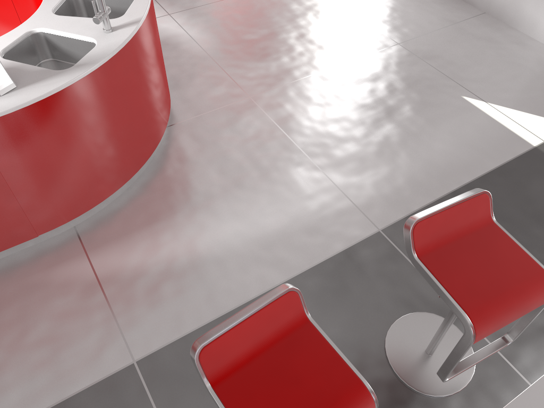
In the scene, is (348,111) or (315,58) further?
(315,58)

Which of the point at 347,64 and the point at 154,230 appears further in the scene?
the point at 347,64

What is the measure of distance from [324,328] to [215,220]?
905 millimetres

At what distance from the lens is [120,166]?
2731 mm

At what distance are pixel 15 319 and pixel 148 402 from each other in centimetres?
83

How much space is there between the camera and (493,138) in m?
3.30

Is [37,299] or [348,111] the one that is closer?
[37,299]

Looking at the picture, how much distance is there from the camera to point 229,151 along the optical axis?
10.4 ft

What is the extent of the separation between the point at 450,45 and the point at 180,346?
134 inches

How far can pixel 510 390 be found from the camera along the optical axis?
2.14m

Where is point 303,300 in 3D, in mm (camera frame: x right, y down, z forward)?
(101, 315, 1538)

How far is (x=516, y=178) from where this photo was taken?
9.97 ft

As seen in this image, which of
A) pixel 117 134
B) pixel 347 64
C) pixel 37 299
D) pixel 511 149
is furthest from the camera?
pixel 347 64

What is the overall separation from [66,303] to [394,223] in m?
1.85

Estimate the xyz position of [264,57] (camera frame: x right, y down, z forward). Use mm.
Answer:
(-65, -1231, 3949)

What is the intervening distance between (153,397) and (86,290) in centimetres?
70

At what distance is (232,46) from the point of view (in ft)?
13.3

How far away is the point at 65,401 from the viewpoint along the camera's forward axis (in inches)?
82.2

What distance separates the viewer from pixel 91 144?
8.09 feet

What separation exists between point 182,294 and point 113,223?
0.65m

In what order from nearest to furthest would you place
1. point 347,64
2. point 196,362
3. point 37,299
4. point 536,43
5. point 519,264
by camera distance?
point 196,362, point 519,264, point 37,299, point 347,64, point 536,43

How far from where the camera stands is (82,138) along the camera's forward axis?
2398 mm

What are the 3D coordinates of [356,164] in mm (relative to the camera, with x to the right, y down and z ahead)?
(554, -257, 3102)
